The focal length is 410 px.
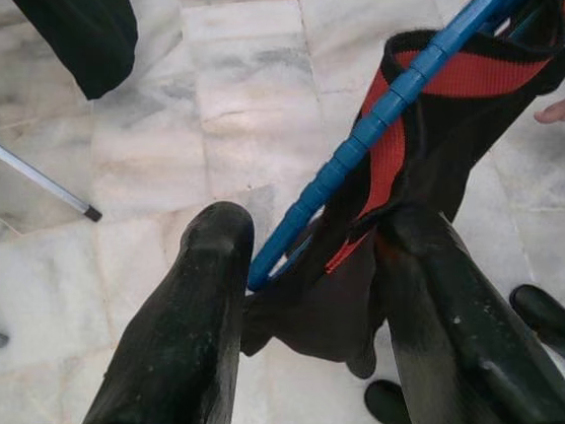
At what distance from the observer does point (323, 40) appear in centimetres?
101.8

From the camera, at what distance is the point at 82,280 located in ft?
2.841

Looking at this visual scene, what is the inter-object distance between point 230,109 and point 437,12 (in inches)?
22.70

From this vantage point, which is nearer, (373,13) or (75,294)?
(75,294)

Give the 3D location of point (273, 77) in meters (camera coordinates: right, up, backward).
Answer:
(-0.022, 0.329, -0.993)

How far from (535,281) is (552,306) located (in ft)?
0.228

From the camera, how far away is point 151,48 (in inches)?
42.12

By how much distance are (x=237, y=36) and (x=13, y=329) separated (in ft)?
2.817

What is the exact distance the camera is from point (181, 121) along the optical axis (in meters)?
0.978

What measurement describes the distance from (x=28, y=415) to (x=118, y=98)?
727mm

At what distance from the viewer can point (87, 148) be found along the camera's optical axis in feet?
3.224

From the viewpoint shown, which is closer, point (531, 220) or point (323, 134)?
point (531, 220)

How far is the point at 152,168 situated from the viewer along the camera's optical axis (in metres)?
0.942

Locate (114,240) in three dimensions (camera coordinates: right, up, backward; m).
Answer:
(-0.370, -0.063, -0.890)

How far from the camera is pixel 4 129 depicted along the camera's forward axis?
1.036 metres

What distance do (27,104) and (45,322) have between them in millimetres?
579

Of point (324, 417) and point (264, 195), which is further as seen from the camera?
point (264, 195)

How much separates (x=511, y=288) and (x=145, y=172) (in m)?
0.803

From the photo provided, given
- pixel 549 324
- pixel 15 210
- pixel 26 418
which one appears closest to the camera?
pixel 549 324

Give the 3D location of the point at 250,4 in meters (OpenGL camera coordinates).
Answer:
(-0.087, 0.557, -1.083)

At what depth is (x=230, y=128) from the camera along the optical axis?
95.7cm

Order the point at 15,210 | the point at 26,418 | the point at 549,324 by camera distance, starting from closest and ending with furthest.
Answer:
the point at 549,324, the point at 26,418, the point at 15,210

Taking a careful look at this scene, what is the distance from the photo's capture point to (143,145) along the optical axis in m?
0.967
